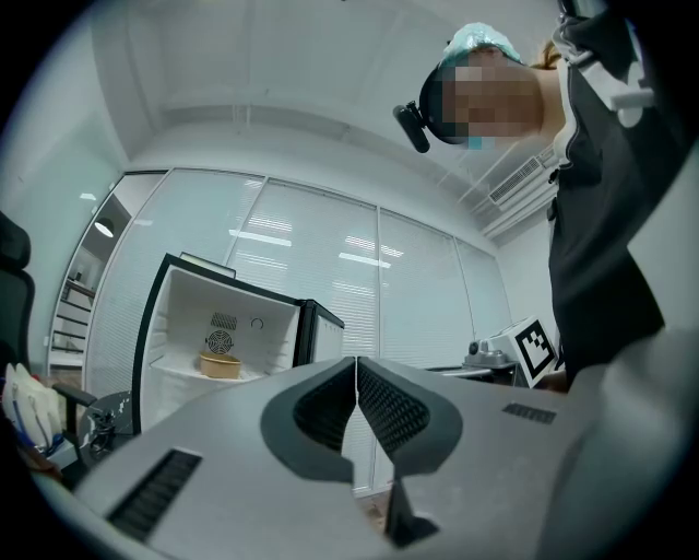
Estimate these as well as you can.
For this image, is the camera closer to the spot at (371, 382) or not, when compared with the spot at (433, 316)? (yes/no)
yes
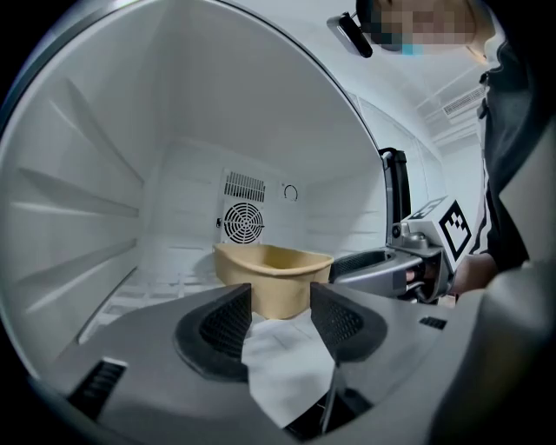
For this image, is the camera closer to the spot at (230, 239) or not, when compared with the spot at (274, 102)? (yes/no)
no
